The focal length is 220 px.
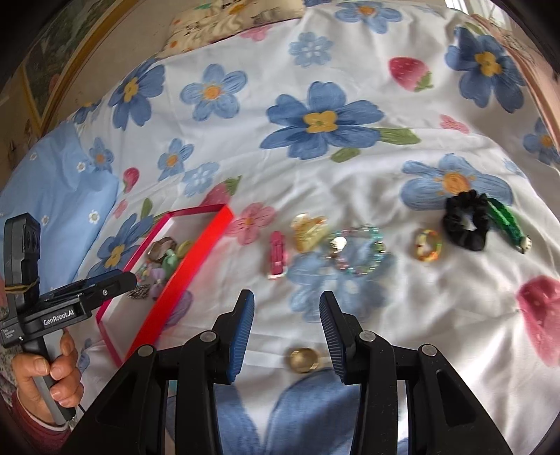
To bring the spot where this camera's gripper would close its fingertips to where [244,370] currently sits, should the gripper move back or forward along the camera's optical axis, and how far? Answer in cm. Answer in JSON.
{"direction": "forward", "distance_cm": 3.4}

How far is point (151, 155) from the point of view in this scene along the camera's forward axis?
0.566 meters

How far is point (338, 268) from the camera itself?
214mm

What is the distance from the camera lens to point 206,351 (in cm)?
6.8

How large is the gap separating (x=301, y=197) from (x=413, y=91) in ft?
1.396

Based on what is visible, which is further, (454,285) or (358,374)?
(454,285)

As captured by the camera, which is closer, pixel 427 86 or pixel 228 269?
pixel 228 269

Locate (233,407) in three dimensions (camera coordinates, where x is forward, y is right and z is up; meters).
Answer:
(0.130, -0.040, -0.133)

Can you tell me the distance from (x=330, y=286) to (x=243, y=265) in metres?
0.113

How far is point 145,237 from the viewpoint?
0.427 m

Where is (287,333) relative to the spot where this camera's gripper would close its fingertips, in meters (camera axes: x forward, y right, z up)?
(0.052, 0.002, -0.047)

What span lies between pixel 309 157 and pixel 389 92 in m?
0.297

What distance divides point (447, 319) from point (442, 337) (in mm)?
19

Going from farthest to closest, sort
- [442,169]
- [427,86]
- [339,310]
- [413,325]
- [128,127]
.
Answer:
[128,127], [427,86], [442,169], [413,325], [339,310]

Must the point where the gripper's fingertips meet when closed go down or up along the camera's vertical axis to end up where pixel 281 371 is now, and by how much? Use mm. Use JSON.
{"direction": "down", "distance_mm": 73}

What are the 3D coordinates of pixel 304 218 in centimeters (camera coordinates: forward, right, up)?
(24.7, 2.4, 2.5)

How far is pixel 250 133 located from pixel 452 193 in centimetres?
46.4

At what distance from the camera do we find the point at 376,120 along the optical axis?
1.234 ft

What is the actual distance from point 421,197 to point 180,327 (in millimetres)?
334

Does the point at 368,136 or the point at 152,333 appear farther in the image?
the point at 368,136

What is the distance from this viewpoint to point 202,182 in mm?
482

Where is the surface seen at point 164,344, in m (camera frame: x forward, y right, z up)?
(0.210, -0.144, -0.126)

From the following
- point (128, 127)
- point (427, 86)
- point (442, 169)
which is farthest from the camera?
point (128, 127)

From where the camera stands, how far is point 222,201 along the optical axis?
0.383 m

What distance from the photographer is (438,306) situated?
14.5cm

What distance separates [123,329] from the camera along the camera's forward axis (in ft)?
0.873

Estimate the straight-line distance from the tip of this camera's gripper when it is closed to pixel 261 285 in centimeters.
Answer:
10.7
